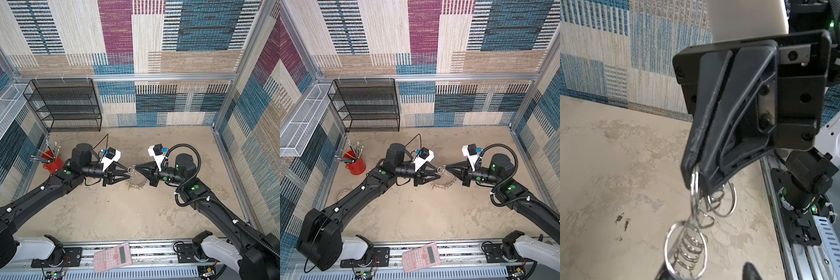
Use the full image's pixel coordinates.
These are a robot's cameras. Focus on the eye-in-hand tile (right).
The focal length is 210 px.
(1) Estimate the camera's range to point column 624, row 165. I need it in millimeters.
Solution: about 481 millimeters
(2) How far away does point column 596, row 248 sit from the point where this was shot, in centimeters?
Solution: about 33.7 centimeters
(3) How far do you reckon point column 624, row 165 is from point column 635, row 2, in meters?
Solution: about 0.379 meters
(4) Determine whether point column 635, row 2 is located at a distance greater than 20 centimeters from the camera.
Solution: yes
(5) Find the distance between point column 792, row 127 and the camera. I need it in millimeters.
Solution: about 135 millimeters
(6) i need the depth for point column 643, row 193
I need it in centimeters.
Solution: about 43.3 centimeters
